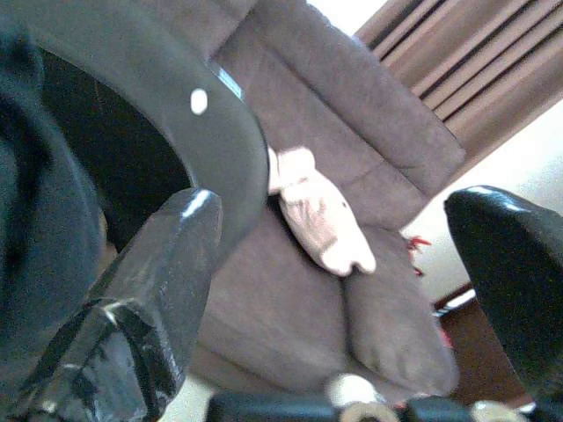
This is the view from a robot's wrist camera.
nearer to lens (the surface at [531, 50] / the surface at [303, 203]): surface at [303, 203]
direct distance the surface at [268, 374]–the surface at [531, 50] (centimetres): 135.5
the surface at [183, 309] depth estimate (centimetres): 7.0
the surface at [268, 374] camera depth (centimetres): 81.5
